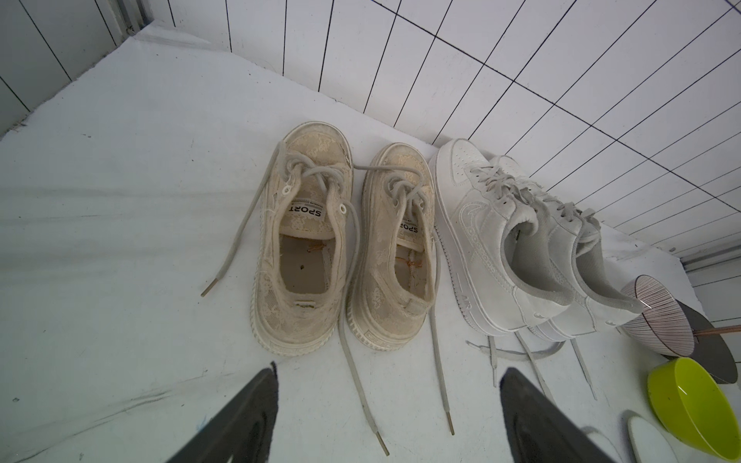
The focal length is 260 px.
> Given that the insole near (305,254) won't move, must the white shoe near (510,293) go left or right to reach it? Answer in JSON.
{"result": "left"}
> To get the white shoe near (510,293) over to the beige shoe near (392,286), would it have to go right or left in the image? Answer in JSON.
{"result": "left"}
